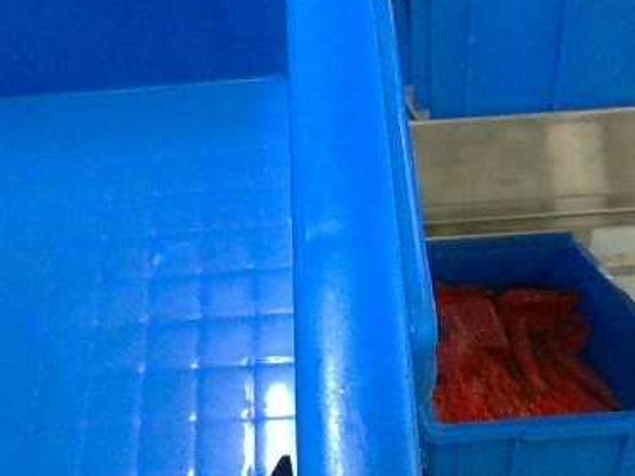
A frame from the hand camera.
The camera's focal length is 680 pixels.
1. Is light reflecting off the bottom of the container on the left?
Yes, there are bright reflections.
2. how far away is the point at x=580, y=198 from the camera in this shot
The point at x=580, y=198 sits about 57.4 cm away.
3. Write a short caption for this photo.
Close view over the edge of a blue plastic bin
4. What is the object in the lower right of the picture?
It is an open blue plastic bin holding a pile of red items.
